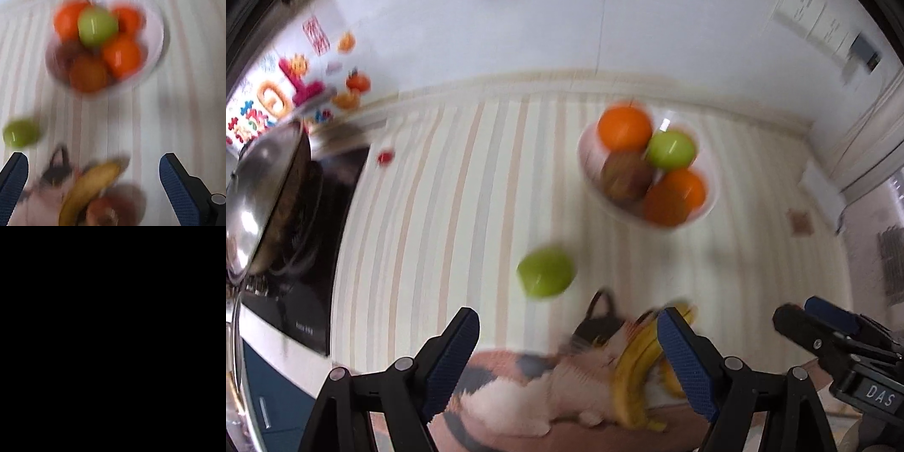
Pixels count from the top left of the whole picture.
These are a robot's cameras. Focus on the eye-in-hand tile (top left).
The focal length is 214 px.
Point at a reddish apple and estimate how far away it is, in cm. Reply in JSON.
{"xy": [110, 216], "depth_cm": 23.2}
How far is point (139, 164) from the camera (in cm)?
29.0
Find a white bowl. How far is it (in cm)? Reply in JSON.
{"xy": [154, 31], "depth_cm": 32.5}
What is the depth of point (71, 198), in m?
0.277
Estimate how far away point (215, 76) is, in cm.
28.5
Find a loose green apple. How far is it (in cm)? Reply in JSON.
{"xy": [21, 133], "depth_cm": 32.7}
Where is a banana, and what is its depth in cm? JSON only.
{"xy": [84, 203], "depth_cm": 27.6}
